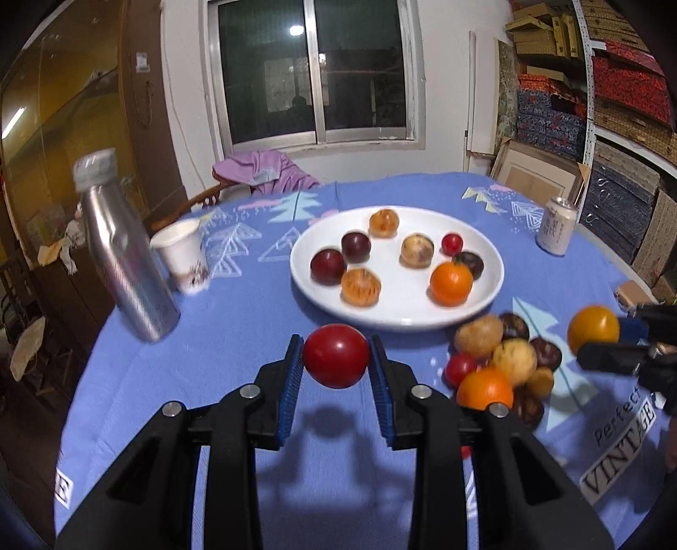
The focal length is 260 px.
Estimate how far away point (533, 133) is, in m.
1.023
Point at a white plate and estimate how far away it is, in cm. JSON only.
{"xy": [403, 308], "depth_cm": 26.1}
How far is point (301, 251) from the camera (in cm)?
32.3
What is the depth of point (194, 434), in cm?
6.0
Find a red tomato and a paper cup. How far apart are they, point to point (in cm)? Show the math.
Red tomato: at (337, 354), depth ≈ 10.4 cm
Paper cup: at (180, 245), depth ≈ 27.3 cm
Offset across the image ≈ 20.1 cm
Depth offset = 27.3 − 10.4 = 16.9 cm
Total distance = √(offset across the image² + depth offset²) = √(20.1² + 16.9²) = 26.3 cm
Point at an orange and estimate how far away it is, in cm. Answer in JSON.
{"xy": [485, 386], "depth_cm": 14.4}
